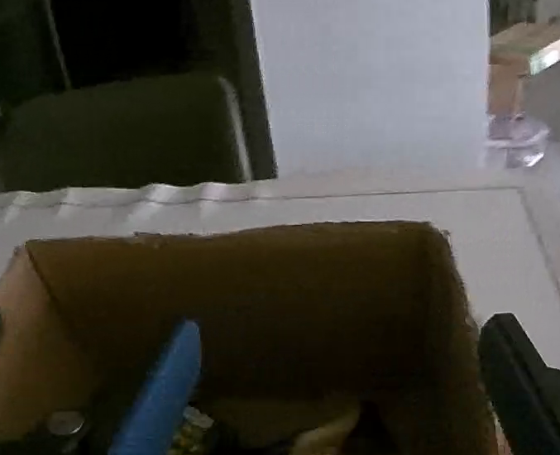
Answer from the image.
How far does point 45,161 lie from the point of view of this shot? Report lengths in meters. 0.671m
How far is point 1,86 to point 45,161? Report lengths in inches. 48.0in
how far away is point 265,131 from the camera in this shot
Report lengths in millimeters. 1421mm
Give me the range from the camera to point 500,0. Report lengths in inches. 123.0in
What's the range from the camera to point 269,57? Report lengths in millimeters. 1280mm
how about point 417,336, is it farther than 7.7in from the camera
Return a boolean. True
